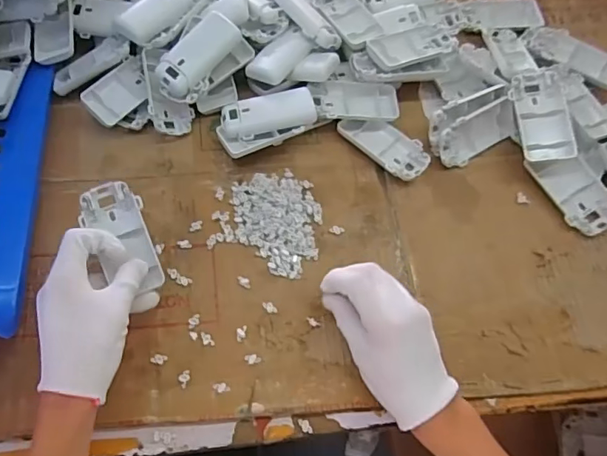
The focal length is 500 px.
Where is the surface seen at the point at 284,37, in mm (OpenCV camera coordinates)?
(-23, -203, 533)

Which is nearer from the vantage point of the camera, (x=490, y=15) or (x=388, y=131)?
(x=388, y=131)

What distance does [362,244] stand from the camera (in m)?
0.50

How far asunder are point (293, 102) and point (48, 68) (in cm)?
26.7

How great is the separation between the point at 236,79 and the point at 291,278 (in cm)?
21.9

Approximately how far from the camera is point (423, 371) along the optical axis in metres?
0.41

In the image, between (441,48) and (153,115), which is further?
(441,48)

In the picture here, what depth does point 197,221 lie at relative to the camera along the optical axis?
48.6cm

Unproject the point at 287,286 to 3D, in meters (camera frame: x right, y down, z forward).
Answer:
(-0.017, 0.054, 0.480)

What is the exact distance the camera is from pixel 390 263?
0.50m

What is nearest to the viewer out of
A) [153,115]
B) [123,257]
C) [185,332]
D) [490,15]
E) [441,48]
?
[123,257]

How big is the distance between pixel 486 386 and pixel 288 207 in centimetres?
23.2

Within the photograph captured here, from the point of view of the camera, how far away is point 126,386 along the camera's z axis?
1.414 ft

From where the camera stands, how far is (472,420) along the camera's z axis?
42.7 cm

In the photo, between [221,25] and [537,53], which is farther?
[537,53]

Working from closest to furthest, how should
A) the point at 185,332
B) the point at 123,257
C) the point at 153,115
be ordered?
the point at 123,257, the point at 185,332, the point at 153,115

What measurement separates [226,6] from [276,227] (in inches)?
9.68

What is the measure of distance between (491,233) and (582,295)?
9.4 cm

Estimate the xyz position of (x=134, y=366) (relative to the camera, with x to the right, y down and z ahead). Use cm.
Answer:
(-15.2, 12.3, 43.8)

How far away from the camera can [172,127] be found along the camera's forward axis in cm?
51.0

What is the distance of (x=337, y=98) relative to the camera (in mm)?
542

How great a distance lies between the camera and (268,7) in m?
0.53

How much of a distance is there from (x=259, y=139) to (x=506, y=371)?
0.30m
